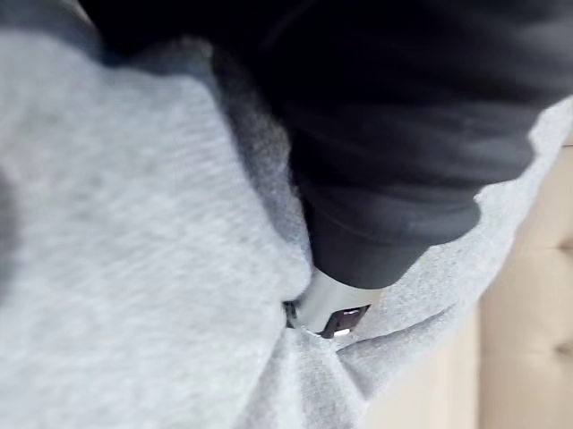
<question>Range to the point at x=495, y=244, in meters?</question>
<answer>approx. 0.107 meters</answer>
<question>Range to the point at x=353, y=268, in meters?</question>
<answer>approx. 0.071 meters</answer>
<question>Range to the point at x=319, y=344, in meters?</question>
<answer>approx. 0.099 meters</answer>
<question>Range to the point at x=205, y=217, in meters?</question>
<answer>approx. 0.056 meters</answer>
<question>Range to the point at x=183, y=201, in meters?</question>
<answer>approx. 0.054 meters</answer>
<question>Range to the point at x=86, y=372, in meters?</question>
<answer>approx. 0.049 meters</answer>
